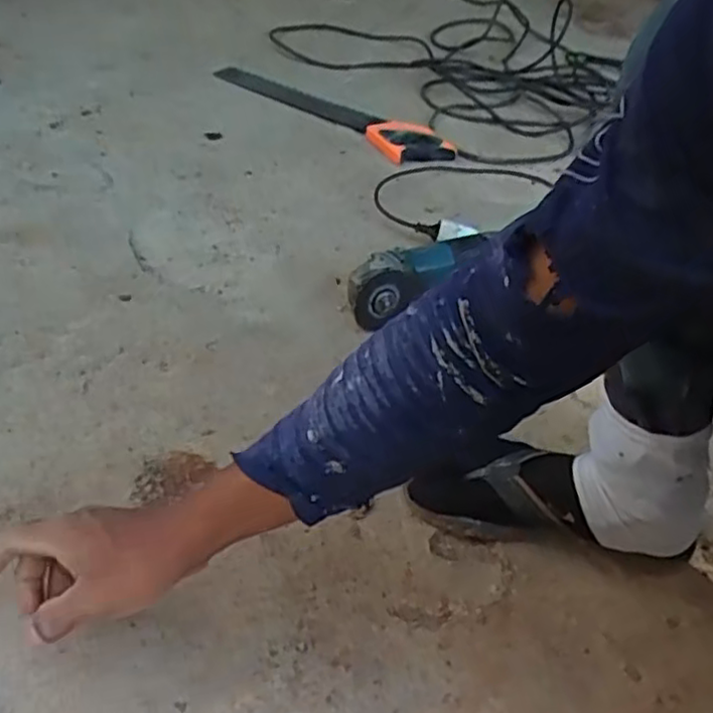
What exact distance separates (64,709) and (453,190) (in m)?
0.921

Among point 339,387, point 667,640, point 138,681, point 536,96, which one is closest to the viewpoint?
point 339,387

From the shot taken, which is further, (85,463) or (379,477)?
(85,463)

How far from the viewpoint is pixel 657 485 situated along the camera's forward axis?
0.562m

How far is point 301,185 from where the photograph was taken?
108.8 centimetres

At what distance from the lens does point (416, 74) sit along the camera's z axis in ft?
4.963

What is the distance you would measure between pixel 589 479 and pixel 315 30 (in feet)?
4.465

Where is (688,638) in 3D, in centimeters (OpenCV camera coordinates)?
(28.8, 24.5, 61.1)

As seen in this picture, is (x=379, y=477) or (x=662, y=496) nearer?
(x=379, y=477)

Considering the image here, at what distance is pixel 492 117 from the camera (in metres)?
1.357

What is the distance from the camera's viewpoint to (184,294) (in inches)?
35.30

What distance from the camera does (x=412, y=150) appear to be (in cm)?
122.1

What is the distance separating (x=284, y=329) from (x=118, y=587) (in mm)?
460

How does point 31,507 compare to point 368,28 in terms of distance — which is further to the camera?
point 368,28

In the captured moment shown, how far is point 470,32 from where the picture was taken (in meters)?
1.671

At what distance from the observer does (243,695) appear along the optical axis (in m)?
0.528

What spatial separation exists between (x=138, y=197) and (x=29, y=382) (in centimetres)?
43.0

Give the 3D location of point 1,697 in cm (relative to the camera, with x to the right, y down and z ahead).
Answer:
(-25.9, 24.9, 51.3)

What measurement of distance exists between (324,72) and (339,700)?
125.1 centimetres

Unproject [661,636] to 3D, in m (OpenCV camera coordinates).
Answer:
(0.264, 0.243, 0.610)

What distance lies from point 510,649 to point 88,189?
879mm

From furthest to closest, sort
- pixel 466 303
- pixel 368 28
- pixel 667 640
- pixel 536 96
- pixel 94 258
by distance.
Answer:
pixel 368 28 → pixel 536 96 → pixel 94 258 → pixel 667 640 → pixel 466 303

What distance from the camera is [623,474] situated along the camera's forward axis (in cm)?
56.6
